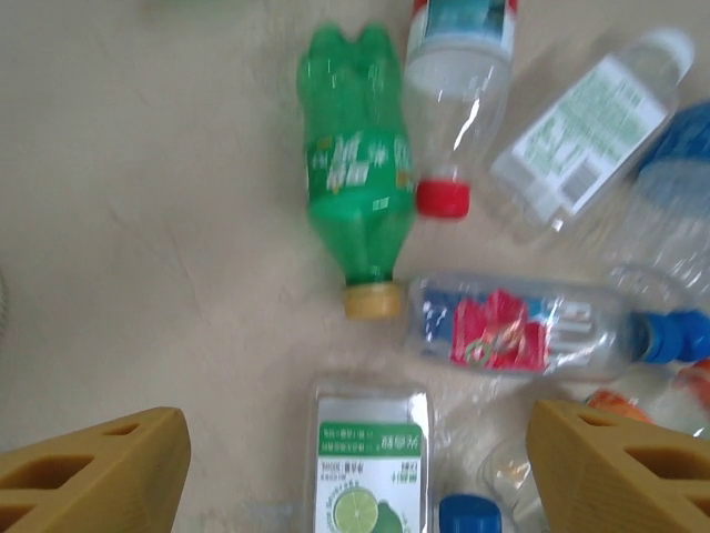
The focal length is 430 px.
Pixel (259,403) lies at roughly 253 millimeters from the camera.
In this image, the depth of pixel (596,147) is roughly 255 millimeters.
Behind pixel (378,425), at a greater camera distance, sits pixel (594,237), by 72 millimeters.
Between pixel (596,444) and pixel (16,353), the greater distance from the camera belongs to pixel (16,353).
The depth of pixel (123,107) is 268 millimeters.
